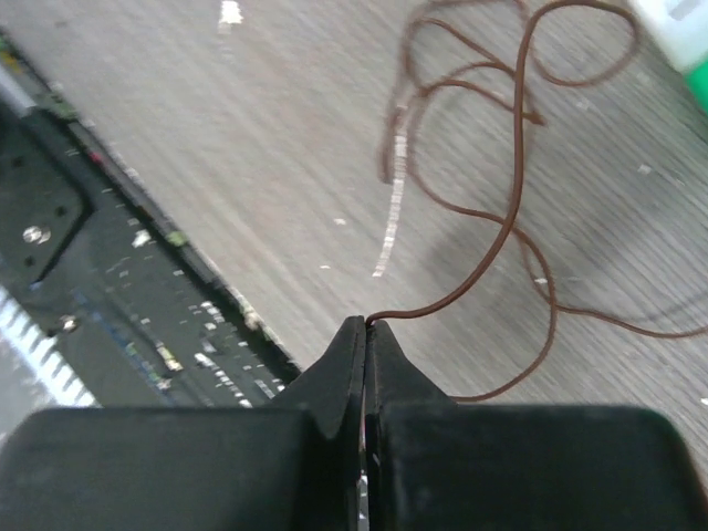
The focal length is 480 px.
**Question:** The spot at pixel column 157, row 295 vs the spot at pixel column 385, row 91, which is nearer the lens? Return JSON.
**Answer:** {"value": "spot at pixel column 385, row 91"}

**Question:** Depth of the spot at pixel column 105, row 246 from the viewer (centimeters)? Return JSON.
**Answer:** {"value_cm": 27.3}

**Question:** Using depth, how far is the spot at pixel column 403, row 316 from the spot at pixel column 356, row 258 (centimeters)? Return JSON.
**Answer:** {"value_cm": 3.5}

**Question:** Of the spot at pixel column 509, row 128 and the spot at pixel column 356, row 258, is the latter farther from the camera? Return JSON.
**Answer:** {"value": true}

